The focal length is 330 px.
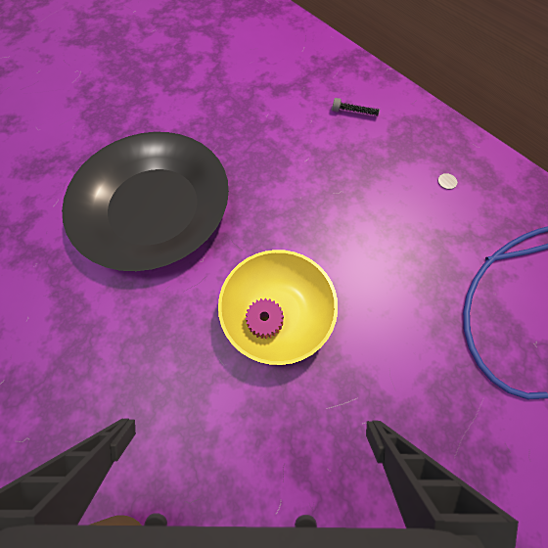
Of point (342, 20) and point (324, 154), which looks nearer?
point (324, 154)

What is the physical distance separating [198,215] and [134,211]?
7.4 centimetres

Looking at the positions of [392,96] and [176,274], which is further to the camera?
[392,96]

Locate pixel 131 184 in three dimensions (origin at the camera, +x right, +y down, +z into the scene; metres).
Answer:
(-0.167, -0.105, 0.391)

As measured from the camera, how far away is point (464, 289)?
0.339 m

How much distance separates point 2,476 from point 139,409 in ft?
0.397

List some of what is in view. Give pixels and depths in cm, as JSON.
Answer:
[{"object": "plate", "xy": [145, 201], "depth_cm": 38.2}, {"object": "bowl", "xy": [296, 297], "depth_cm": 33.4}, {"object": "gear", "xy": [263, 311], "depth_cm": 30.9}, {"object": "coin", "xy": [447, 181], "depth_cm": 38.6}, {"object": "bolt", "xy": [353, 108], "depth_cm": 42.1}]

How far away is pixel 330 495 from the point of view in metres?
0.274

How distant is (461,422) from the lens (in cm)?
29.2

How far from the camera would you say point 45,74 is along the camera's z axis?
18.51 inches

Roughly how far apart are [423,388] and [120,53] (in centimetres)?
58.4

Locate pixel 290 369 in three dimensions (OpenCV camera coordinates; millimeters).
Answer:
(15, 89, 312)

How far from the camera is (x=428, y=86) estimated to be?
0.612 m

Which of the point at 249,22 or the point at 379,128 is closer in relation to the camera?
the point at 379,128

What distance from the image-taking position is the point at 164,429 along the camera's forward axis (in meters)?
0.295

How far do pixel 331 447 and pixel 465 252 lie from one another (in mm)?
240

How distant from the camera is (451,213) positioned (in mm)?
372

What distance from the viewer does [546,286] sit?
33.8 cm
